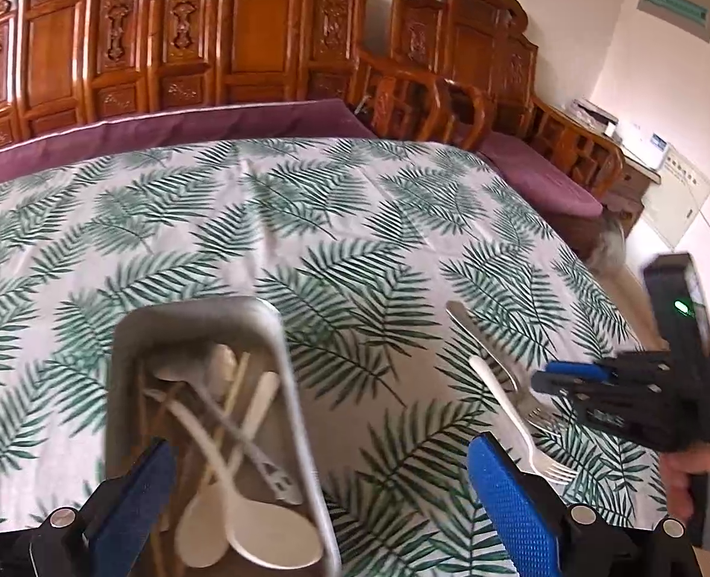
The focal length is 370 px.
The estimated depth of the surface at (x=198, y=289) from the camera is 32.7 centimeters.
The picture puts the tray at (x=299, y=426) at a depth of 20.5 centimeters.
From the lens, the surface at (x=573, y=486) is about 25.5 centimeters away.
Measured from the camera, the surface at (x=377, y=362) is 31.1 centimeters away.
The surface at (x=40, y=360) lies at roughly 23.2 centimeters from the camera.
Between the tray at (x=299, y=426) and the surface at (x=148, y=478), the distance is 12.7 centimeters.
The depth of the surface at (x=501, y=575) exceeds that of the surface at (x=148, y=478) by 10.9 centimeters.
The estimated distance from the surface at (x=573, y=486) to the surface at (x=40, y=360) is 48.8 centimeters.
